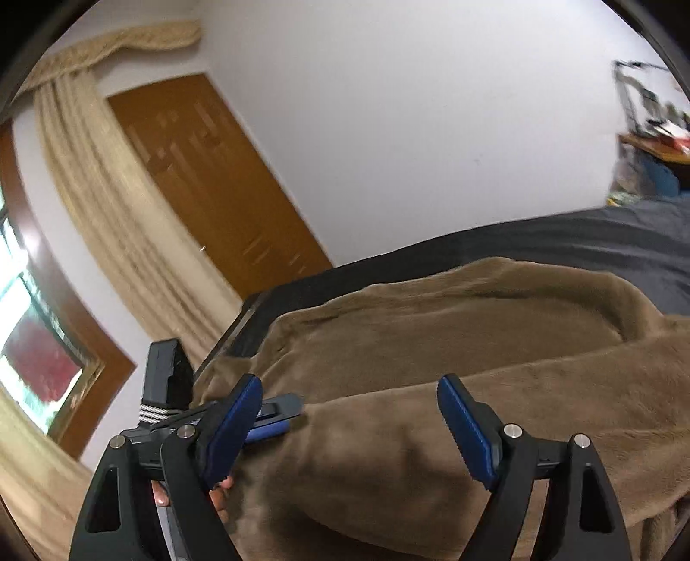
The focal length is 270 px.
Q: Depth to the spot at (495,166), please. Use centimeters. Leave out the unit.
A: 115
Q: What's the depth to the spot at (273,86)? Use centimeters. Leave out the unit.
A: 126
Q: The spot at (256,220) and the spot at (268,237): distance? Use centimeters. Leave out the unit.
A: 14
